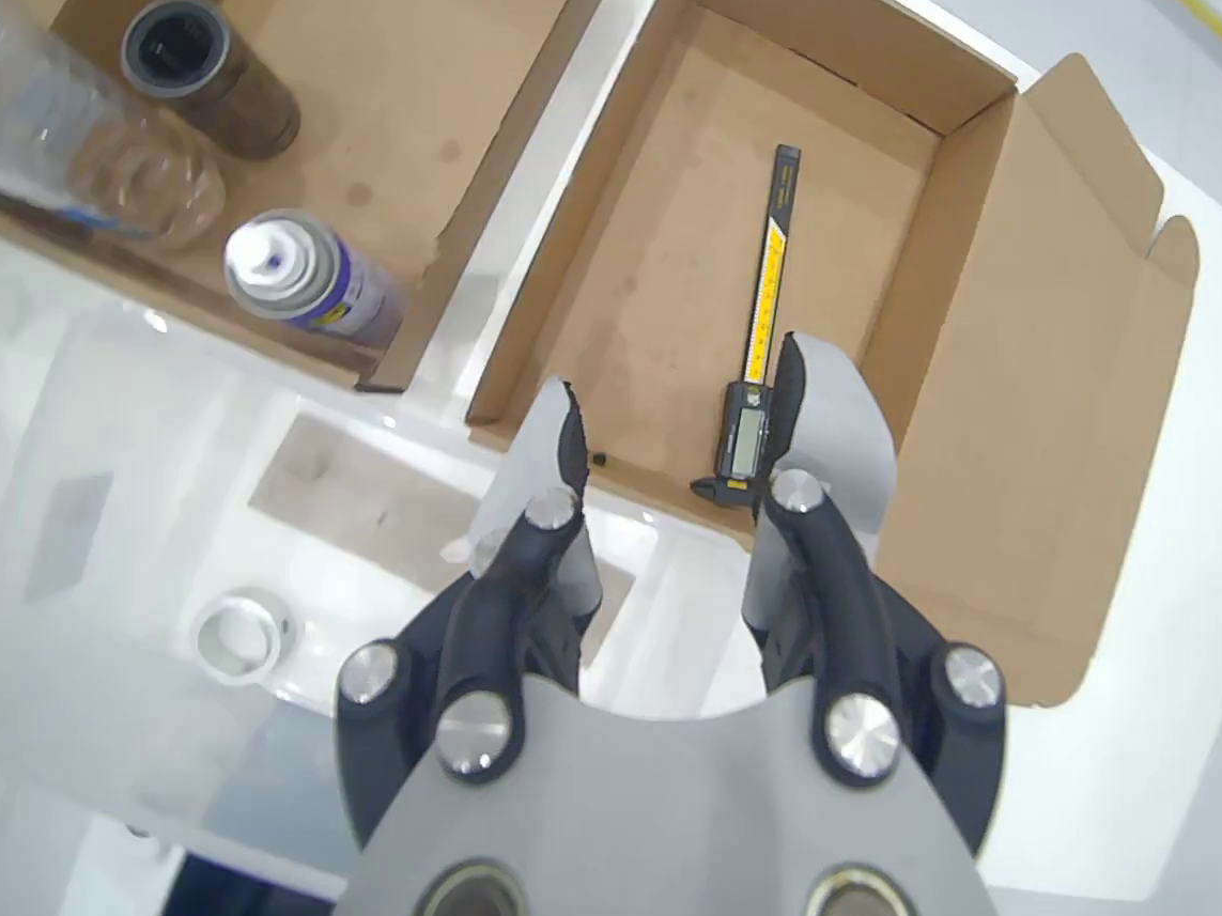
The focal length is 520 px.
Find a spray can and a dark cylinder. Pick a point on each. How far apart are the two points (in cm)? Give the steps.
Spray can: at (287, 266), depth ~ 18.7 cm
Dark cylinder: at (187, 58), depth ~ 23.3 cm
Difference in the image plane ~ 15.3 cm
Depth difference = 23.3 - 18.7 = 4.6 cm
Total distance = sqrt(difference in the image plane**2 + depth difference**2) = sqrt(15.3**2 + 4.6**2) = 16.0 cm
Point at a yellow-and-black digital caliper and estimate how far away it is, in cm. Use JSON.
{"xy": [743, 434], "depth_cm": 31.2}
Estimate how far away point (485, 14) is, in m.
0.305
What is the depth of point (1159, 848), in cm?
38.1
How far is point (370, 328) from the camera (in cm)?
25.1
